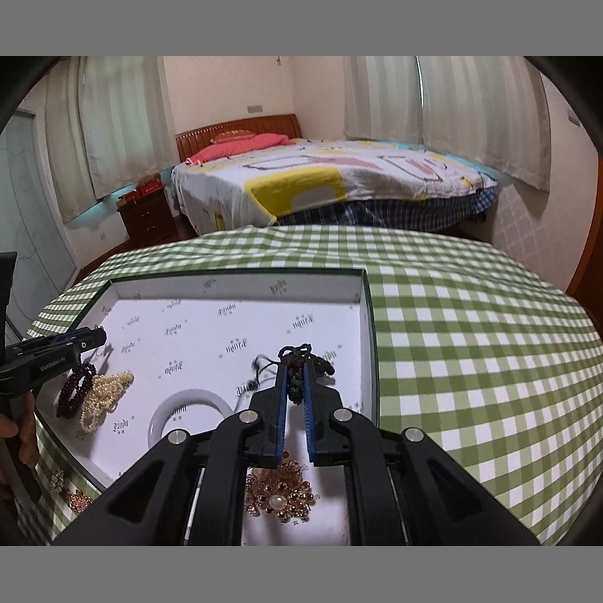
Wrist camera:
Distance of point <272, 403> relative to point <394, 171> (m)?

Just about 0.724 m.

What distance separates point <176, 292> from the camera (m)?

0.239 m, roughly.

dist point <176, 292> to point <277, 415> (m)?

Around 0.216 m, point to point.

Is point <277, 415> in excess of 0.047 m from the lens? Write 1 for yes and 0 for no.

1

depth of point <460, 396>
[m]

Somewhere near 0.127 m.

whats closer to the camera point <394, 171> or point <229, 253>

Pretty sure it's point <229, 253>.

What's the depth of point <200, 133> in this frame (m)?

1.616 m from the camera.

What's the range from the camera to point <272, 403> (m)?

0.083 m from the camera.

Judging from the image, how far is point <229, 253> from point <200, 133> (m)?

It comes to 2.292 m.

